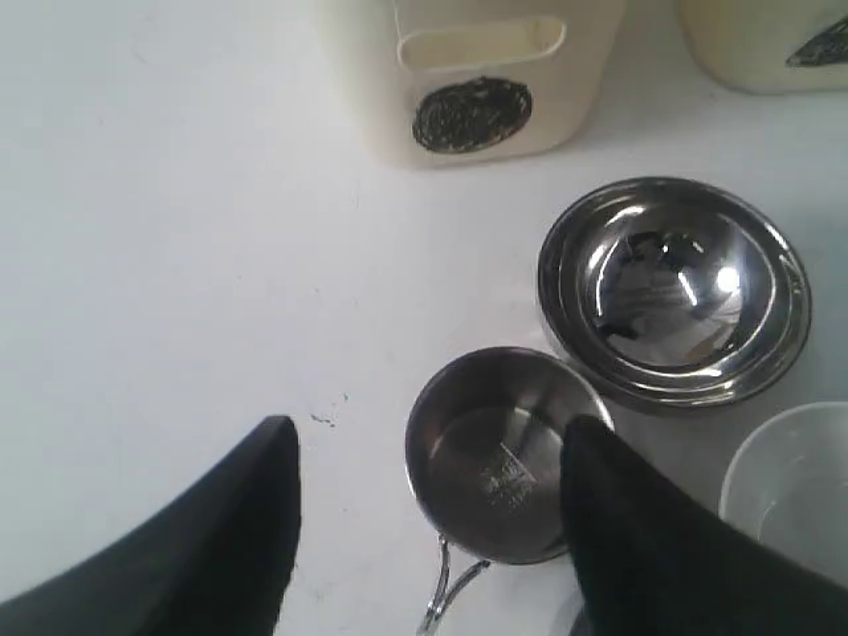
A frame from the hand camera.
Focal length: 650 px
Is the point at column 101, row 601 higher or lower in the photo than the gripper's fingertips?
lower

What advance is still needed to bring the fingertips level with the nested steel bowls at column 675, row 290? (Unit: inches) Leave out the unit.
7.9

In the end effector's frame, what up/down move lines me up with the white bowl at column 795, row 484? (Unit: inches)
down by 4.8

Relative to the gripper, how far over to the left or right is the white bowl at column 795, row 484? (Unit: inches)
right by 6.8

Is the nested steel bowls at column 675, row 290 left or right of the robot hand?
right

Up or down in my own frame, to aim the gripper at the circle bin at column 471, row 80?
up

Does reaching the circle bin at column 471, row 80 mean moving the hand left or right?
right

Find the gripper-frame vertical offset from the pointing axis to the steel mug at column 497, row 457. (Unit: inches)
down by 4.7

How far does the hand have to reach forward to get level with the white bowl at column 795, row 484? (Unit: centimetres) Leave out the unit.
15.5

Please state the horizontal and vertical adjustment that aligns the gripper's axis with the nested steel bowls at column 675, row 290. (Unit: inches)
right by 4.8, then down by 1.7

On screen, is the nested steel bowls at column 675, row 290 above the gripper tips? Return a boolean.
true

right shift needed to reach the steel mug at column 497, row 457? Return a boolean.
true

